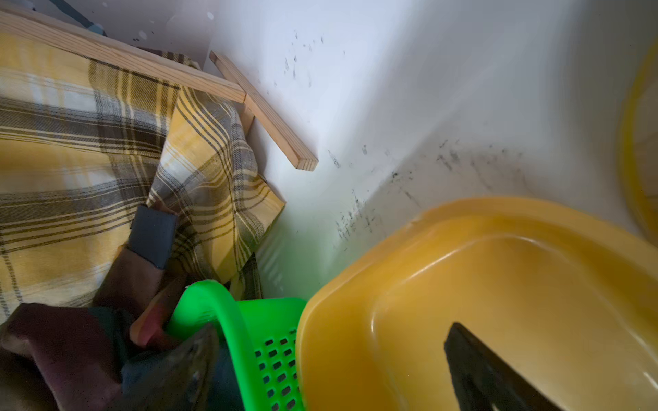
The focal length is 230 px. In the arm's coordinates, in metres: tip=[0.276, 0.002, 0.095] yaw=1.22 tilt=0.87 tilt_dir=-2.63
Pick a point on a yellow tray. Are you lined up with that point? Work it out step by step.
Yellow tray: pixel (545, 278)
Spot straight below the gripper: (414, 289)
Error right in the image ≈ 0.066 m
Error up in the image ≈ 0.018 m
Image right, in the arm's axes = (cos(yaw), sin(yaw)) = (cos(1.22), sin(1.22)) = (0.344, 0.939)
Image up, in the arm's axes = (-sin(yaw), cos(yaw)) = (-0.939, 0.344)
Move = error right × image right + error up × image up = 0.066 × (0.344, 0.939) + 0.018 × (-0.939, 0.344) = (0.006, 0.068) m
Target = tip + move = (0.276, 0.002) + (0.006, 0.068) = (0.282, 0.070) m
Distance to move = √(0.006² + 0.068²) = 0.068 m
Lined up (within 0.02 m)? 0.068 ≥ 0.02, so no
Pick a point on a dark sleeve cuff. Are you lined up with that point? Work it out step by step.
Dark sleeve cuff: pixel (154, 224)
Spot straight below the gripper: (414, 289)
Error right in the image ≈ -0.236 m
Error up in the image ≈ 0.037 m
Image right, in the arm's axes = (cos(yaw), sin(yaw)) = (cos(1.22), sin(1.22)) = (0.344, 0.939)
Image up, in the arm's axes = (-sin(yaw), cos(yaw)) = (-0.939, 0.344)
Move = error right × image right + error up × image up = -0.236 × (0.344, 0.939) + 0.037 × (-0.939, 0.344) = (-0.116, -0.209) m
Target = tip + move = (0.276, 0.002) + (-0.116, -0.209) = (0.160, -0.207) m
Distance to move = √((-0.116)² + (-0.209)²) = 0.239 m
Lined up (within 0.02 m)? 0.239 ≥ 0.02, so no
